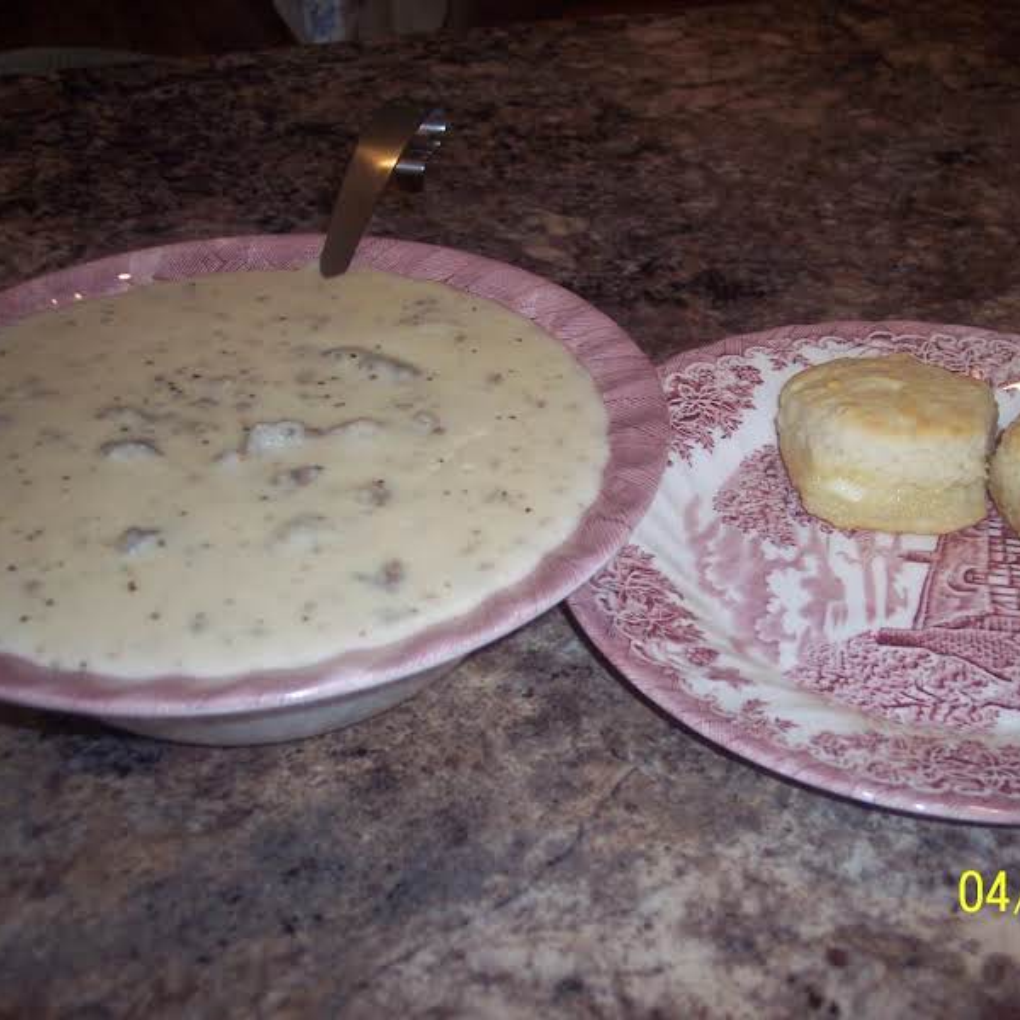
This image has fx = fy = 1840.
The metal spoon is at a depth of 56cm.
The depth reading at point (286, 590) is 44cm.
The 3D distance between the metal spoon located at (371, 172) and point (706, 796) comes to 22cm.
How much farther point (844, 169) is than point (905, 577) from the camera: 23cm.
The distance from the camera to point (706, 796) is 47cm.
